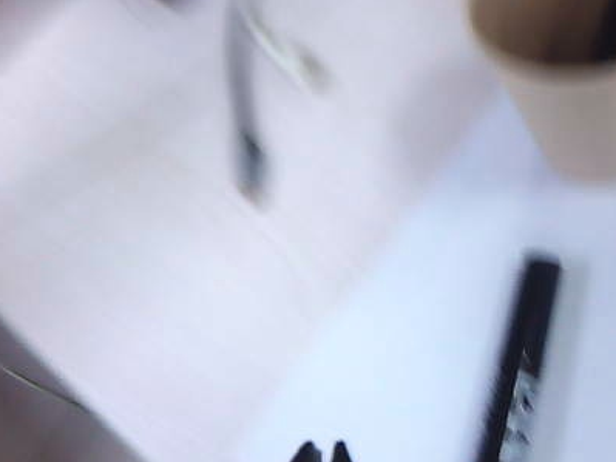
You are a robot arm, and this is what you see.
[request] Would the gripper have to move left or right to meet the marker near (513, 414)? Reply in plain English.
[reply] To bring the tool in line with the marker near (513, 414), nudge it right.
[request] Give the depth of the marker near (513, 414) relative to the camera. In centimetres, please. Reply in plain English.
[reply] The depth of the marker near (513, 414) is 25 cm.
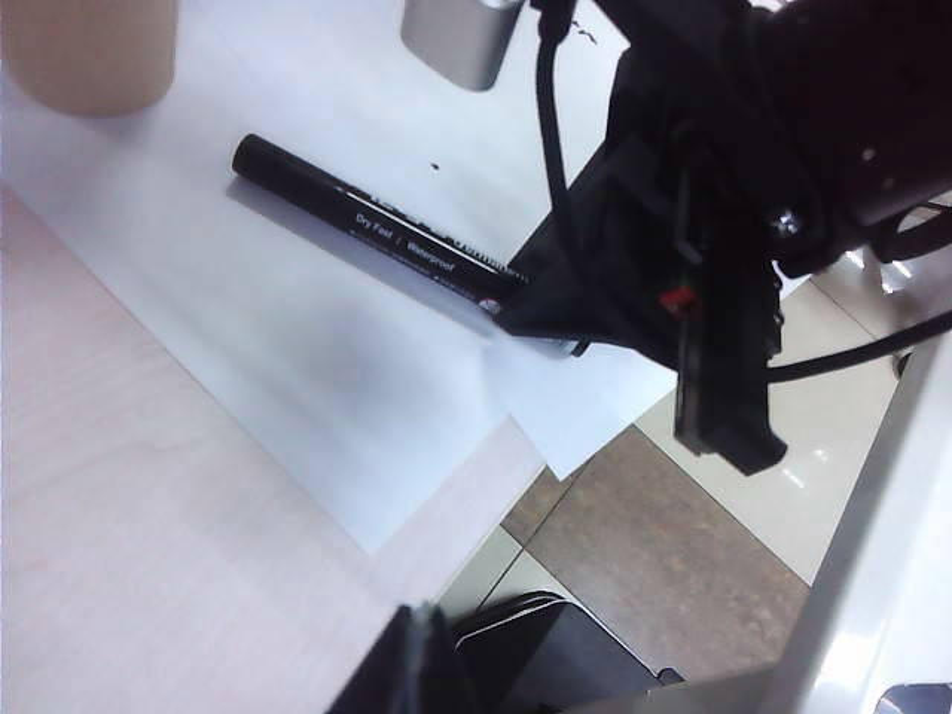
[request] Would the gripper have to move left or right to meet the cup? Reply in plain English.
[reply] To bring the tool in line with the cup, nudge it left.
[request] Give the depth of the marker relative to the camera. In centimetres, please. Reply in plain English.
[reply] The depth of the marker is 23 cm.
